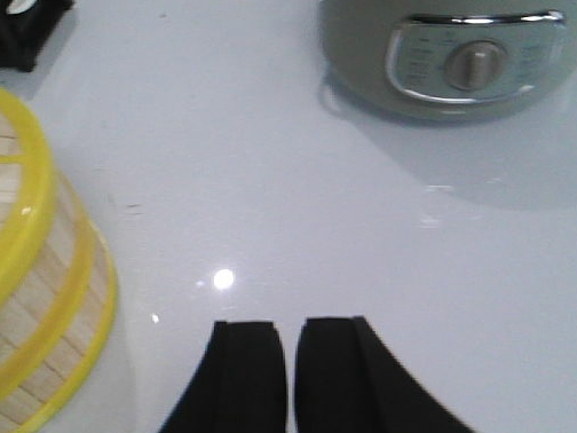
proximity winner the surface at (x=295, y=186) vs the surface at (x=561, y=4): The surface at (x=561, y=4)
camera-to-surface at (x=222, y=31) distance: 61 cm
dist the surface at (x=283, y=20) to the surface at (x=561, y=4): 30 cm
camera-to-surface at (x=101, y=73) distance: 59 cm
the surface at (x=283, y=20) distance from viewpoint: 62 cm
sensor-to-surface at (x=195, y=181) distance: 49 cm
depth reading for the surface at (x=569, y=61): 46 cm
Euclidean distance the surface at (x=569, y=61) to the surface at (x=295, y=186): 24 cm
